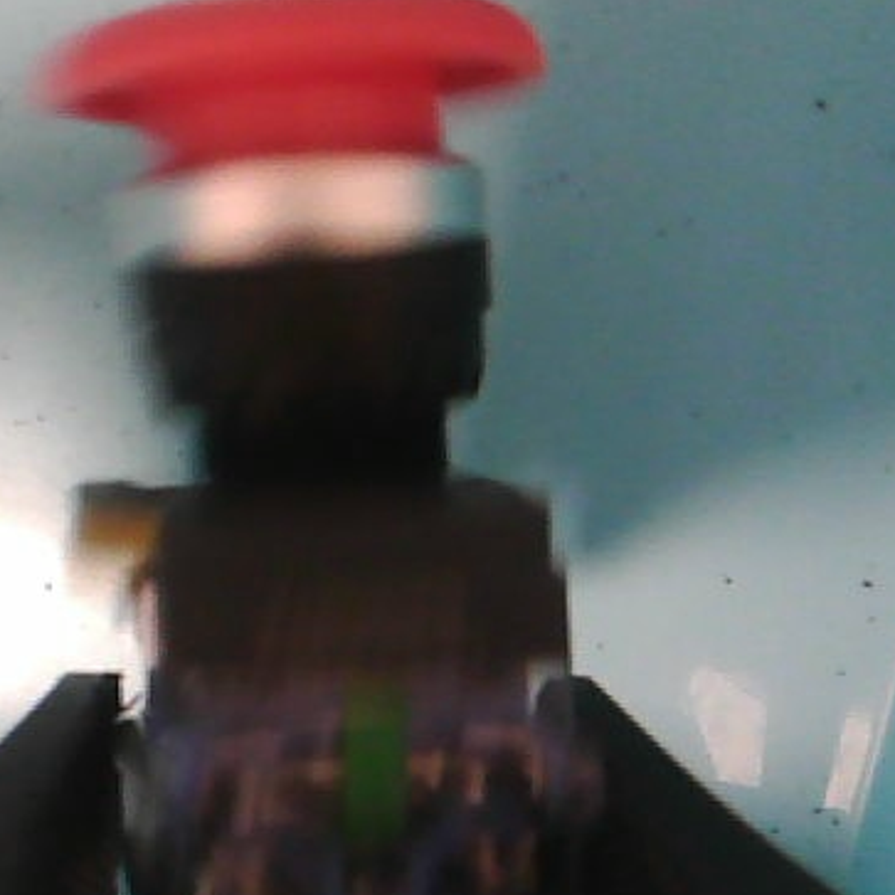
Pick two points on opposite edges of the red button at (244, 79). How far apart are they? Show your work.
Real span ≈ 5.6 cm
Edges: (40, 92), (544, 60)
Apparent span = √((544 − 40)² + (92 − 60)²) = 505 px
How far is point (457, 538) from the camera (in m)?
0.100
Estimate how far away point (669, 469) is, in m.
0.154
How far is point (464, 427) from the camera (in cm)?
15.1
